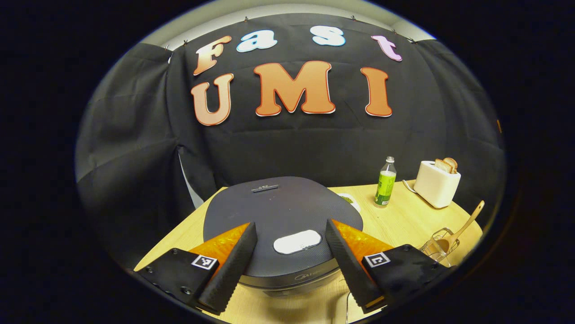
From the viewpoint of this photo, the surface at <257, 163> is 0.745 metres away.
Checking the surface at <350, 105> against the surface at <194, 233>, the one with less depth is the surface at <194, 233>.
The camera depth at the surface at <324, 138> is 0.648 metres.
The camera sees the surface at <255, 110> at a depth of 0.651 metres.
Measured from the camera, the closer of the surface at <328, 77> and the surface at <187, 247> is the surface at <187, 247>.
